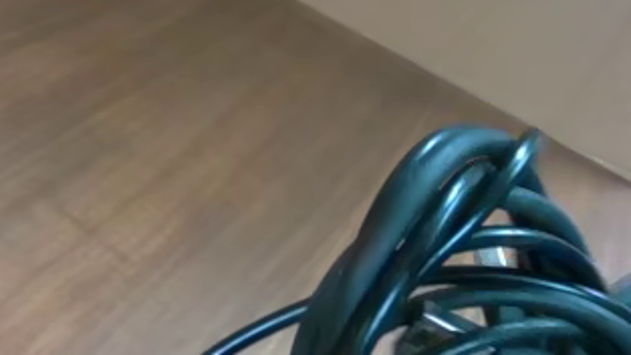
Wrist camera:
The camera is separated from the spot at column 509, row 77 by 81 cm.
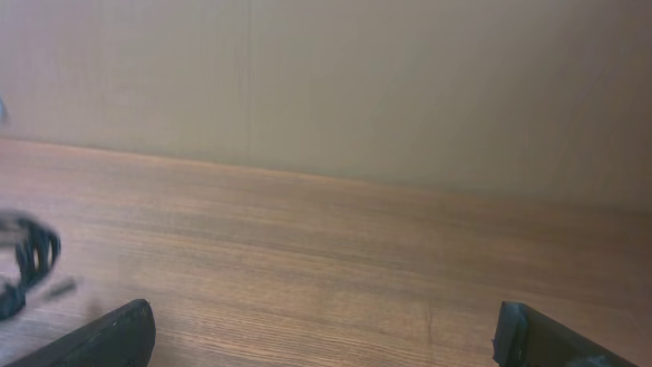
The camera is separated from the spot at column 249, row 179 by 61 cm.
